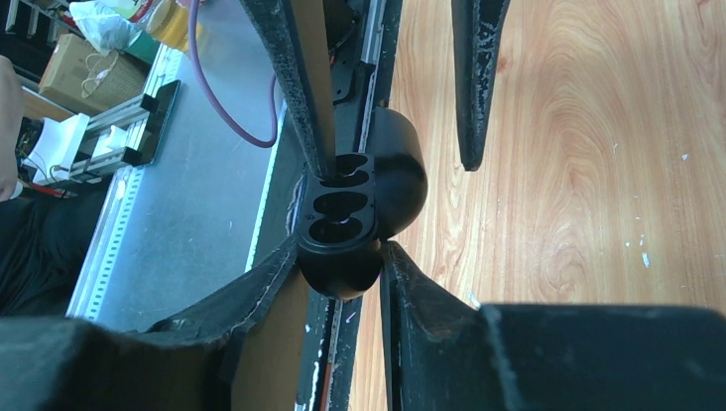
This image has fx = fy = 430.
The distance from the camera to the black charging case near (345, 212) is 0.114m.
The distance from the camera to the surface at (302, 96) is 0.109m.
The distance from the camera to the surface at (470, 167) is 0.119m.
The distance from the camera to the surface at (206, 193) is 0.585m.
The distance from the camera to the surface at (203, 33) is 0.785m.
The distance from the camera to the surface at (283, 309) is 0.084m.
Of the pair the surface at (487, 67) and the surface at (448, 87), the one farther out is the surface at (448, 87).
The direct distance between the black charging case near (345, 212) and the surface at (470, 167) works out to 0.037m.
